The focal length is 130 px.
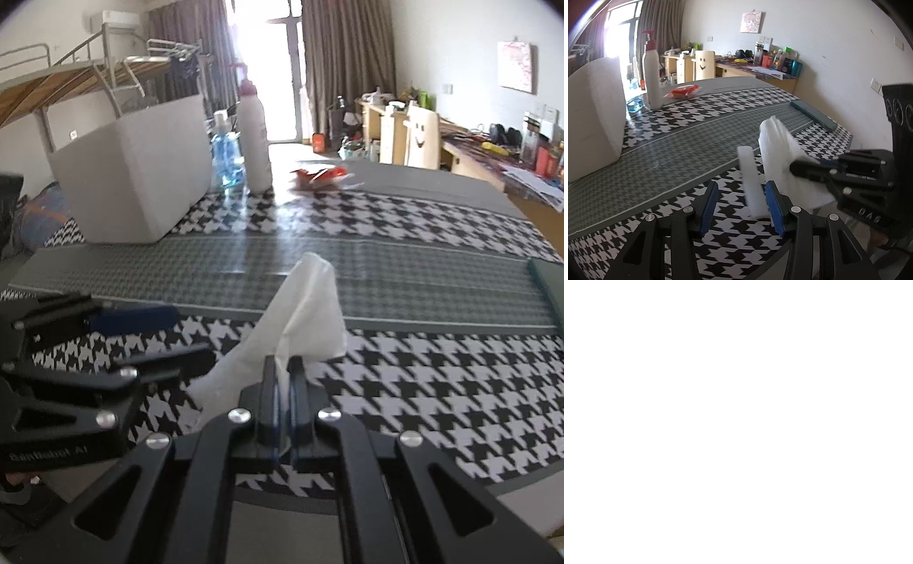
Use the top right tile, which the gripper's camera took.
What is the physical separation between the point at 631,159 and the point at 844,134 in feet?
1.75

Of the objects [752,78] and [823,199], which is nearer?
[823,199]

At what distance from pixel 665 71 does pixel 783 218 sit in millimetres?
3127

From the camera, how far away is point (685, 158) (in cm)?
17.7

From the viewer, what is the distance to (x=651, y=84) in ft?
0.71

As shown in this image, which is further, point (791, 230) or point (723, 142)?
point (723, 142)

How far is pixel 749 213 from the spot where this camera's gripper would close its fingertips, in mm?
37

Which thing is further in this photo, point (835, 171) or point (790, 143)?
point (790, 143)

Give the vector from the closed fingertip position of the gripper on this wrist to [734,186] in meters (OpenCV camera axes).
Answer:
(-0.009, 0.010, 0.028)

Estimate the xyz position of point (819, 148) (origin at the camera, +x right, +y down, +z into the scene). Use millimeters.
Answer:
(164, -5, 245)

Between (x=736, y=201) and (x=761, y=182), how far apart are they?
42 millimetres

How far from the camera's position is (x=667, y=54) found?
1825 millimetres

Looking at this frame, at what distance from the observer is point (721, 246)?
0.10m

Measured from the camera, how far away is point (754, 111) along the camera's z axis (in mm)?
309

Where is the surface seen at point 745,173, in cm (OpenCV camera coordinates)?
(0.6, 3.1, 17.4)

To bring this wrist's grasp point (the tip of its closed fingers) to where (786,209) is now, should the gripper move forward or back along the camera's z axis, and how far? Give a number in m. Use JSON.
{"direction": "back", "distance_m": 0.054}

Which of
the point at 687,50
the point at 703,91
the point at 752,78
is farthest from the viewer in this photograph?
the point at 687,50

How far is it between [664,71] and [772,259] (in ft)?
10.38

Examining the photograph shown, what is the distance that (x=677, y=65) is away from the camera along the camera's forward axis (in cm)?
148.2

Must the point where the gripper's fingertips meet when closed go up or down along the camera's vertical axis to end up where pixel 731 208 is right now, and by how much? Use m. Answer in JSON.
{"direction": "down", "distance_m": 0.030}

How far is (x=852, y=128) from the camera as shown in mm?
794

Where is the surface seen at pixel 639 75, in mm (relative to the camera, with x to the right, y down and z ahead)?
(-2481, -1812, 2147)

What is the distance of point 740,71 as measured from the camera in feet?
2.36

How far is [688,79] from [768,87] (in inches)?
58.22

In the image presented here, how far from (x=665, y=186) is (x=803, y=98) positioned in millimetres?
1221

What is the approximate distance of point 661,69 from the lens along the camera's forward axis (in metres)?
2.07

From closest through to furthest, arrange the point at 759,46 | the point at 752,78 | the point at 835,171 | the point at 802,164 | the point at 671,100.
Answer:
the point at 835,171
the point at 802,164
the point at 671,100
the point at 752,78
the point at 759,46
